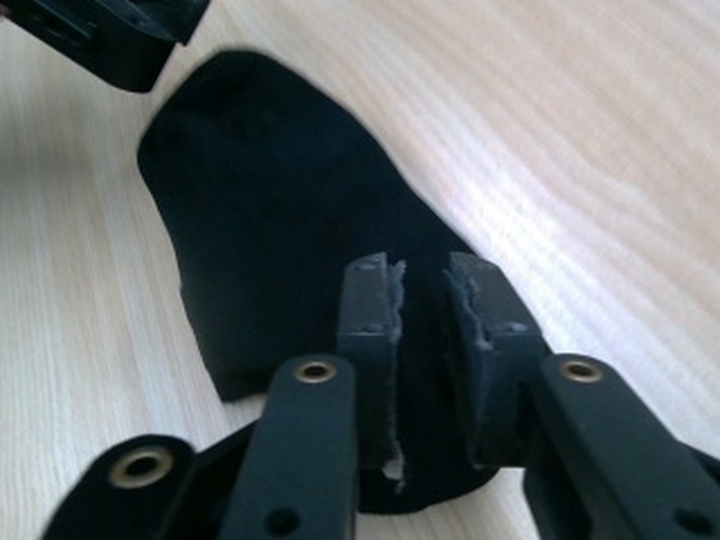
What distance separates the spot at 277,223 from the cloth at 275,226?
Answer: 1 mm
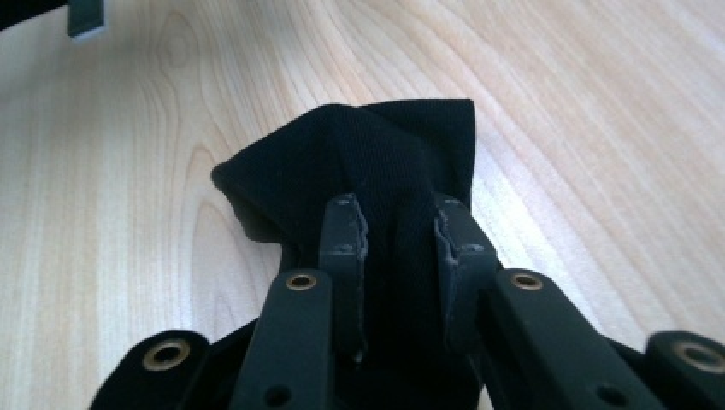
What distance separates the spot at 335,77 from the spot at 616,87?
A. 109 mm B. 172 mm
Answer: A
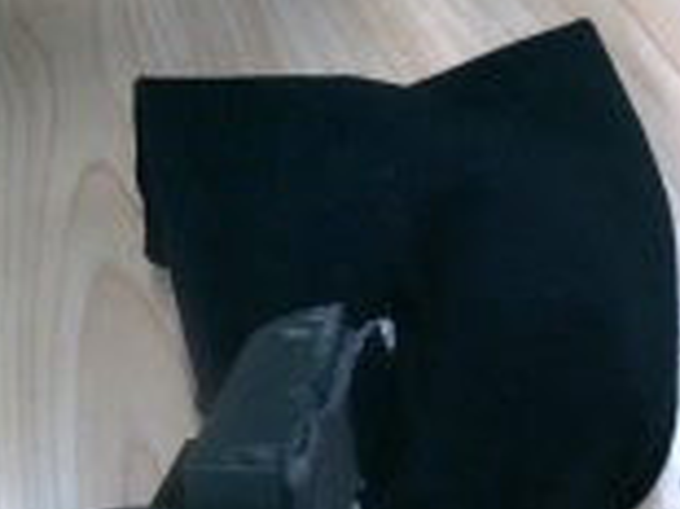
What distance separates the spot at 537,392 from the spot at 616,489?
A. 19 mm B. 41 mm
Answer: A
